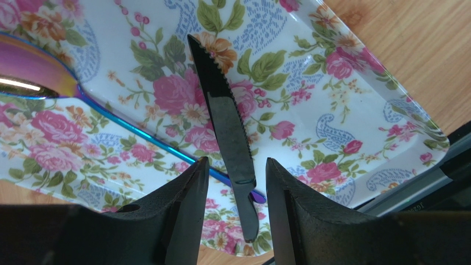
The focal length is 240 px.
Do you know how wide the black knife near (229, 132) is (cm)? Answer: 1.9 cm.
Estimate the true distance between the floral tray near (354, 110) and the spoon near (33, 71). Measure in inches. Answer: 6.8 in.
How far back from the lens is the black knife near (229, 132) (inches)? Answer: 5.7 in.
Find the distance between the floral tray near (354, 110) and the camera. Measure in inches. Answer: 5.8 in.
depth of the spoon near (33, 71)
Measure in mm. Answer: 112 mm.
